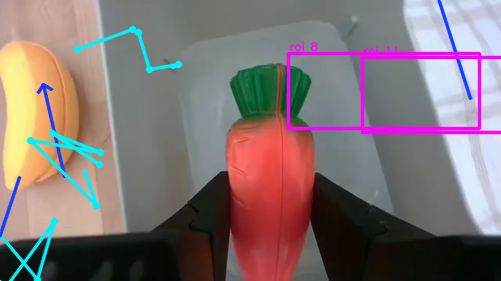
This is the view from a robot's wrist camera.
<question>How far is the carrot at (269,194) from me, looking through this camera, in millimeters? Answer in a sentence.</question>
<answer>The depth of the carrot at (269,194) is 85 millimetres.</answer>
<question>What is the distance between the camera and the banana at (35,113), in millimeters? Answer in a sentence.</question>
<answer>The banana at (35,113) appears at a camera distance of 144 millimetres.</answer>
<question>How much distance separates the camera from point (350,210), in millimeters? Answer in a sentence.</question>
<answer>Relative to the camera, point (350,210) sits at a depth of 71 millimetres.</answer>
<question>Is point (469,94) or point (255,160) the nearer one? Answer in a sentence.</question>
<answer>When point (469,94) and point (255,160) are compared by distance to the camera, the closer is point (255,160).</answer>
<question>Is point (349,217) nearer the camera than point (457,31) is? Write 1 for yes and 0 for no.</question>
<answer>1</answer>
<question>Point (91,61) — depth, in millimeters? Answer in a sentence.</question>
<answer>The range from the camera to point (91,61) is 177 millimetres.</answer>
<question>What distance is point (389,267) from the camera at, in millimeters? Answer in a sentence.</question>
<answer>The depth at point (389,267) is 53 millimetres.</answer>
